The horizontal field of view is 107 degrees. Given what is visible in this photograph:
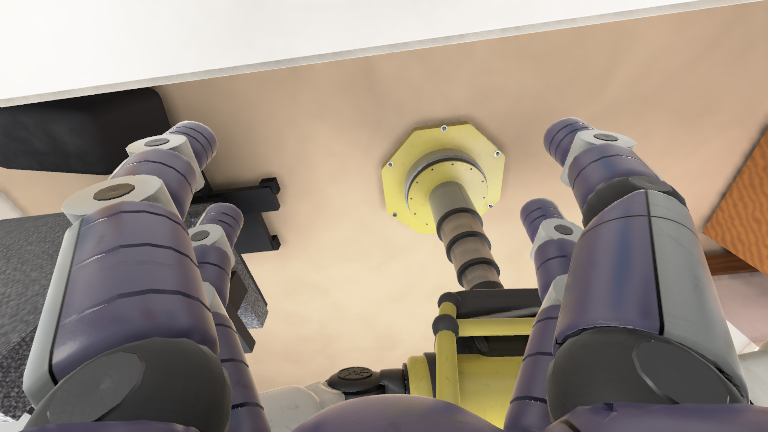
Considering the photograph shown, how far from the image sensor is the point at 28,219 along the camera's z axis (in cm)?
81.0

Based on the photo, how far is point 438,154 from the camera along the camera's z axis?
1.219m

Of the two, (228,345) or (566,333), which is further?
(228,345)

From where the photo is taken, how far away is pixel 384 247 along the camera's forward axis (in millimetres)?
1632

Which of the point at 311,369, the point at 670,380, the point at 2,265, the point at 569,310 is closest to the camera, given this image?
the point at 670,380

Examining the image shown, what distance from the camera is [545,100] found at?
1200 millimetres

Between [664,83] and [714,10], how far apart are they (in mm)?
246

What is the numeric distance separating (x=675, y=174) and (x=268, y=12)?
1.878m

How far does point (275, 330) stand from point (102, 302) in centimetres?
225.0

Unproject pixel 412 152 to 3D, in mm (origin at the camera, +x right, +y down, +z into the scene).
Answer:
(125, -279, 1267)

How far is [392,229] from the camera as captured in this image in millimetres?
1561

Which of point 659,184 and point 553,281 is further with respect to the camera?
point 553,281

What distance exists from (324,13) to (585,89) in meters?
1.209

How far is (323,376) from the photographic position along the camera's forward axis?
7.916ft

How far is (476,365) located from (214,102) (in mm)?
1305

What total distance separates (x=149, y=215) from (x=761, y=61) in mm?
1971

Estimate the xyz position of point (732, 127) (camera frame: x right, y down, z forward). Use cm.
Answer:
(154.9, -39.3, 128.2)

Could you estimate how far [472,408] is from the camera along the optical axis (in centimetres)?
48.1

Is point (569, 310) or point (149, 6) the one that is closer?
point (569, 310)

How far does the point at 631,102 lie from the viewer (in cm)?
121.2

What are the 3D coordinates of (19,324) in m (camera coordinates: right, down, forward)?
(-0.604, 0.180, 0.478)

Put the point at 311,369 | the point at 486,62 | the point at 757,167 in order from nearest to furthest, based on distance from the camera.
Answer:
the point at 486,62
the point at 757,167
the point at 311,369

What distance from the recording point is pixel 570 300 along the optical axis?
73 mm
